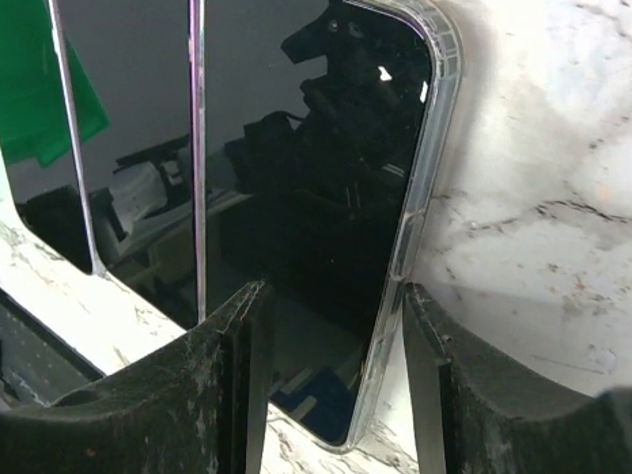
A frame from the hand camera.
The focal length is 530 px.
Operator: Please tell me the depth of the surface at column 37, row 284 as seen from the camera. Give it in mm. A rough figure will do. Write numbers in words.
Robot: three hundred thirty-two millimetres
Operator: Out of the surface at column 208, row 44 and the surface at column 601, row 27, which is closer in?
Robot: the surface at column 601, row 27
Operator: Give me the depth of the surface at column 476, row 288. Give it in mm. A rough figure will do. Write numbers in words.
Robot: one hundred thirty-six millimetres
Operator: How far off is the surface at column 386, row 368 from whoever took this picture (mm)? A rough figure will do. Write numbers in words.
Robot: one hundred sixty-nine millimetres
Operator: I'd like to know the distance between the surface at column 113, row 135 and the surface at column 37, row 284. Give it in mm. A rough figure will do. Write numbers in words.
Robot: one hundred seventy-nine millimetres
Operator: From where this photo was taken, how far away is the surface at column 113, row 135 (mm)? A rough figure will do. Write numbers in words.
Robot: one hundred ninety-five millimetres
